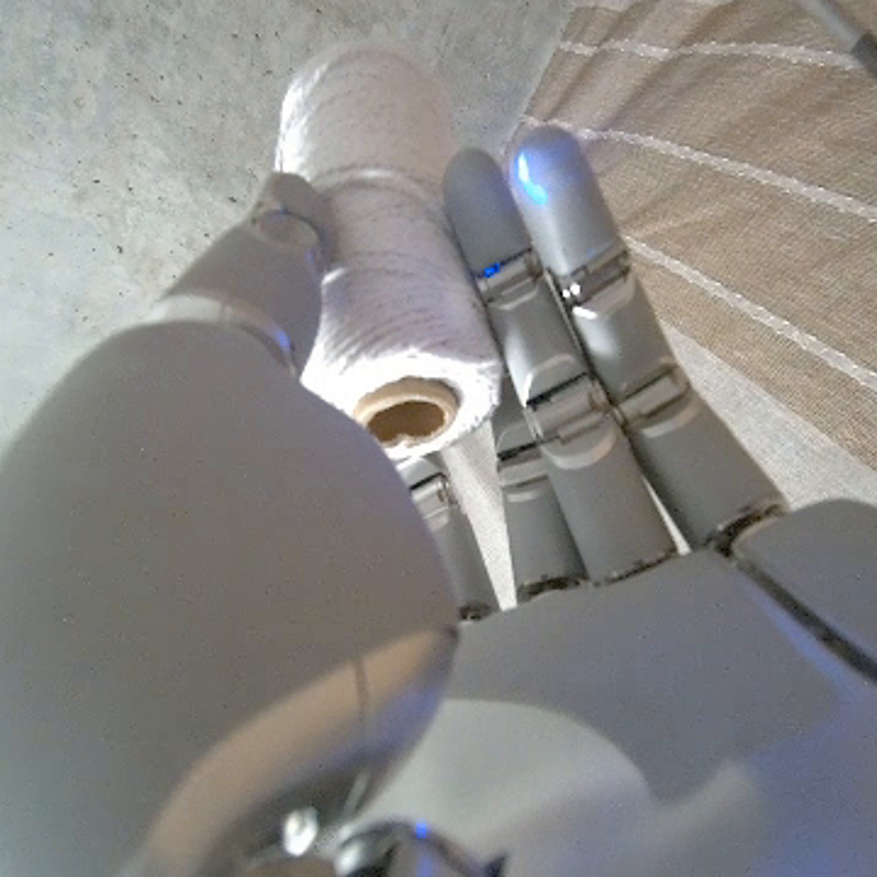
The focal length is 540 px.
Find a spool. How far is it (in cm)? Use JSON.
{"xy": [388, 269], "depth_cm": 11.5}
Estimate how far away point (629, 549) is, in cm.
9.9
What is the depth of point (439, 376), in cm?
11.4
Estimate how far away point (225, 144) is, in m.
0.827
